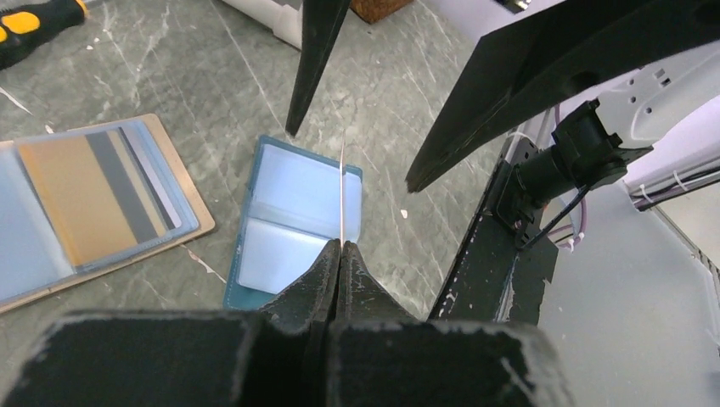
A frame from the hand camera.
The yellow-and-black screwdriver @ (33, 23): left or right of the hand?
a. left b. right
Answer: a
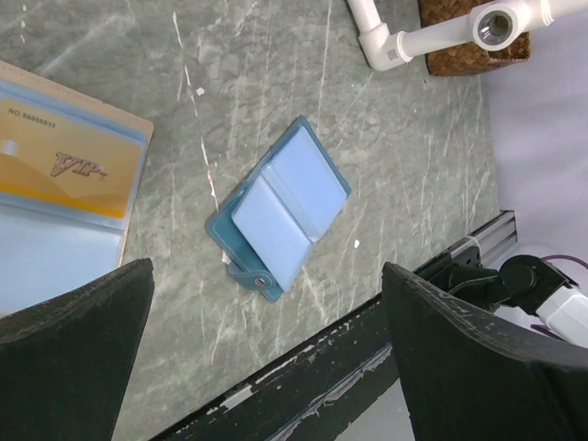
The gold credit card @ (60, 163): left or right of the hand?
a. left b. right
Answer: a
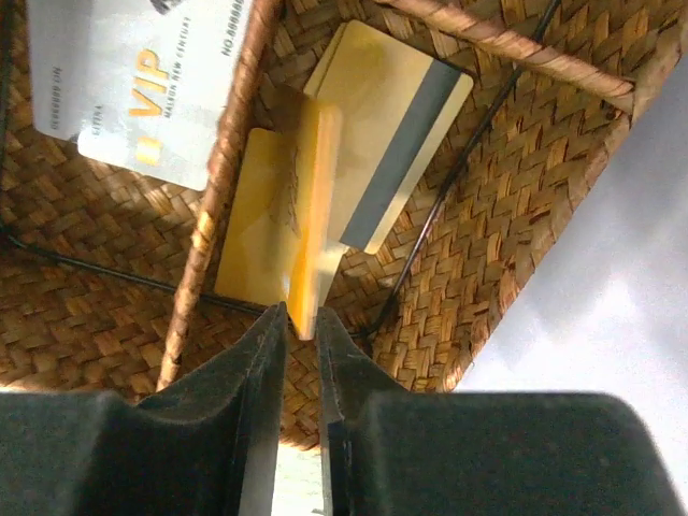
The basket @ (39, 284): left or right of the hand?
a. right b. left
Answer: b
